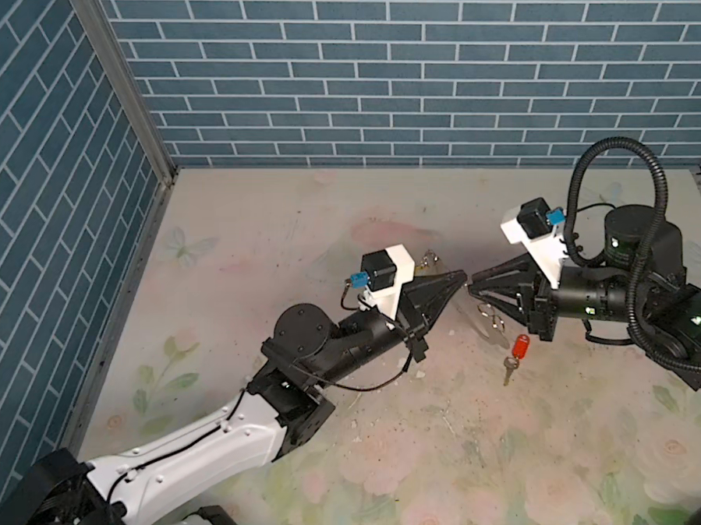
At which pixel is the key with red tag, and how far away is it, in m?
(519, 350), 0.966 m
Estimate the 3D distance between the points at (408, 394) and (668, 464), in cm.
40.4
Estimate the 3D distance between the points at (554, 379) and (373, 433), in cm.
30.2
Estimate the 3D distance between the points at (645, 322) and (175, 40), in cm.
91.0
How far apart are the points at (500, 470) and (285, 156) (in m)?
0.771
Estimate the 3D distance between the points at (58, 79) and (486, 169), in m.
0.800
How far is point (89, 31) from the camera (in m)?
0.981
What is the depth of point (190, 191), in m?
1.218
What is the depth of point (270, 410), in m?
0.585
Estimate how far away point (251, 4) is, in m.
0.976
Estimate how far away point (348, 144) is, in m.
1.224
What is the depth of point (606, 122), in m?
1.186
